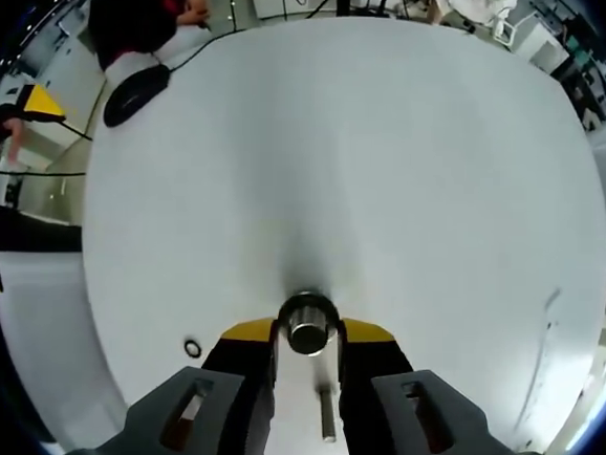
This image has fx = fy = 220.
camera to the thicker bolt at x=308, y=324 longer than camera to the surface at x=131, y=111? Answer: No
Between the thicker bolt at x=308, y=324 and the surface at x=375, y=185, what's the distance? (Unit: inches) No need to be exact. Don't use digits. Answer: Five inches
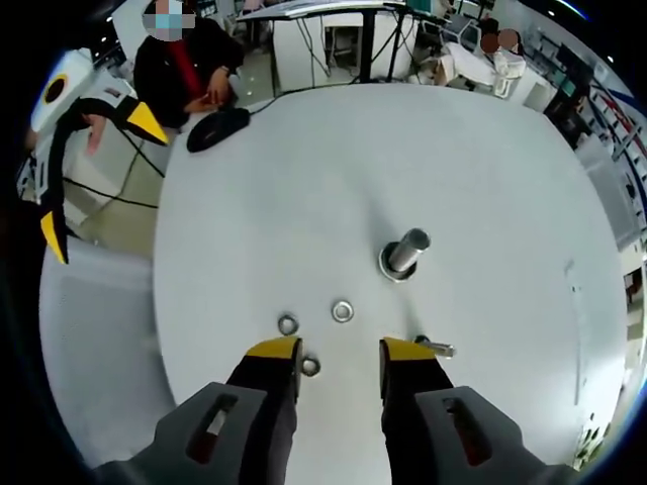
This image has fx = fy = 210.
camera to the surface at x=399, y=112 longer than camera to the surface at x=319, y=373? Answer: Yes
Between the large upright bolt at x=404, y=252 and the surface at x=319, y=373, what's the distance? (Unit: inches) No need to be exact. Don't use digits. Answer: Five inches
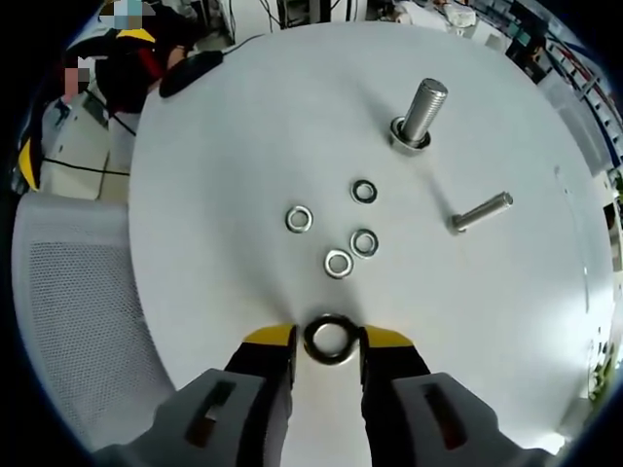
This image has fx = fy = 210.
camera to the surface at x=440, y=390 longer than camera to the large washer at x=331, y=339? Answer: No
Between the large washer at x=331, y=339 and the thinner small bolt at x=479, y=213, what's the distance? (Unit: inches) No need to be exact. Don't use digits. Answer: Five inches
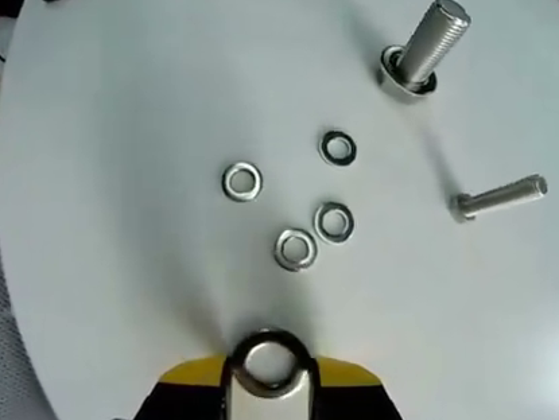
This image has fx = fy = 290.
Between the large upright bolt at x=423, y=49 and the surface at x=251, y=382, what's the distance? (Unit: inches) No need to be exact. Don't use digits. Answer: Seven inches
